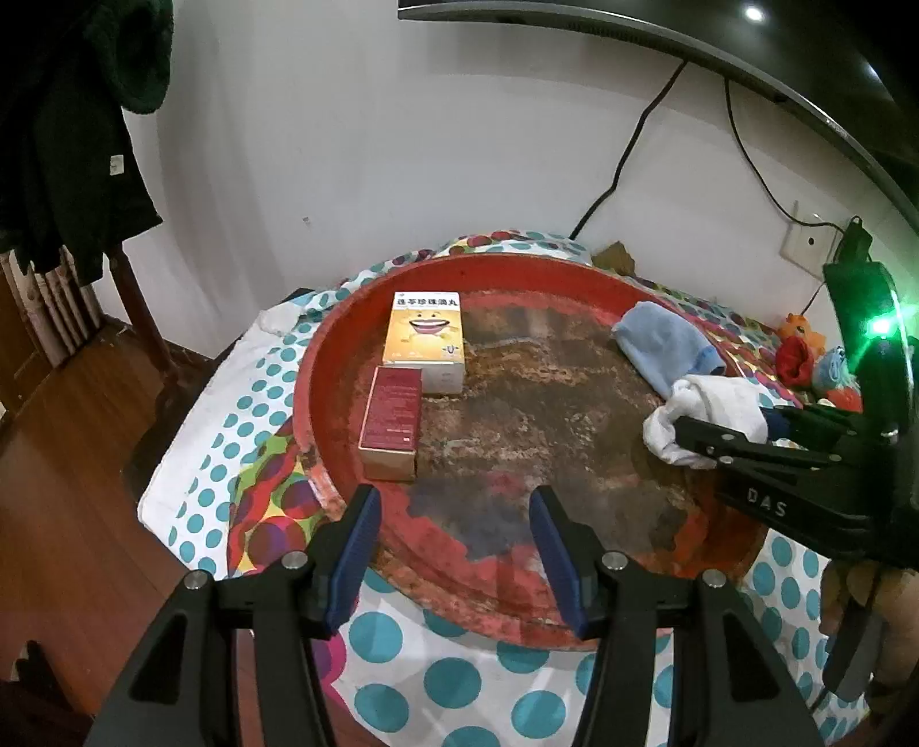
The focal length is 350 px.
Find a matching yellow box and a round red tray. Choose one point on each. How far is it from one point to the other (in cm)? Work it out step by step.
Matching yellow box: at (425, 322), depth ≈ 24.0 cm
Round red tray: at (553, 405), depth ≈ 23.2 cm
Gap in the image plane ≈ 10.4 cm
Depth gap = 24.0 − 23.2 = 0.8 cm
Straight-line distance = √(gap in the image plane² + depth gap²) = √(10.4² + 0.8²) = 10.4 cm
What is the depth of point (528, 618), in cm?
13.5
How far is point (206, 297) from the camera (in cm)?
78.6
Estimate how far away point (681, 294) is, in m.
0.384
